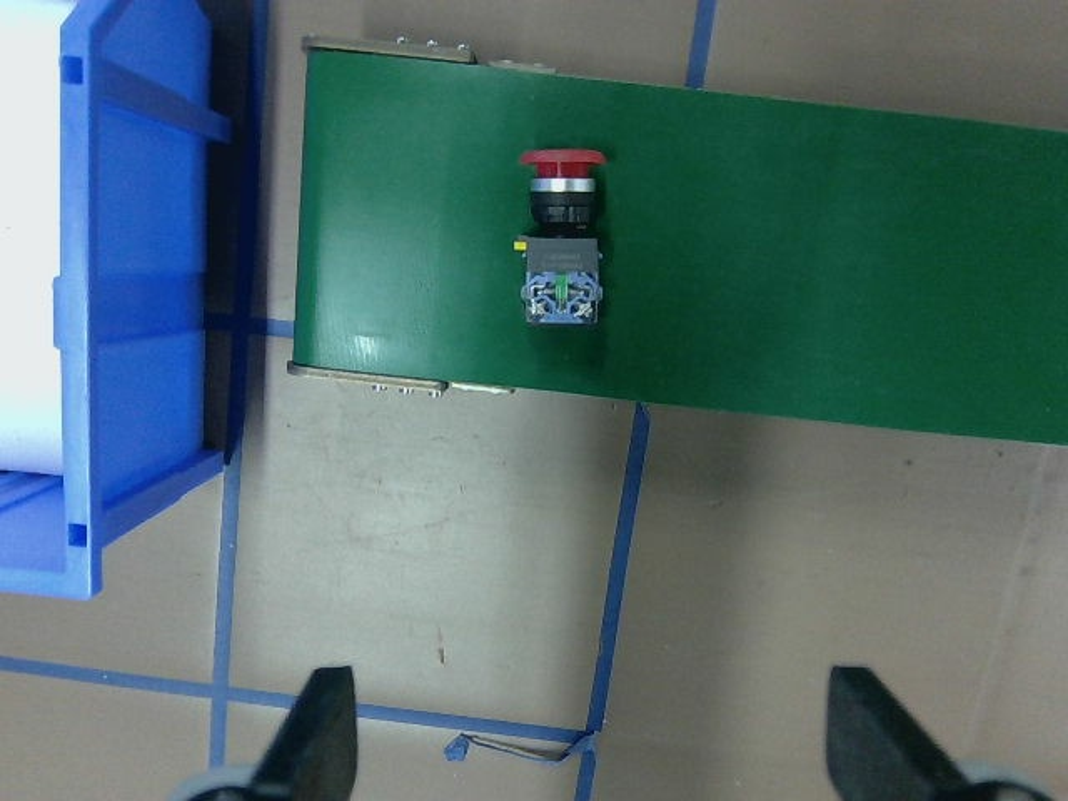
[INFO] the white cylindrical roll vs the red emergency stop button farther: the white cylindrical roll
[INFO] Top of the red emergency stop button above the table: 7.6 cm
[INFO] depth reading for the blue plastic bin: 34.7 cm
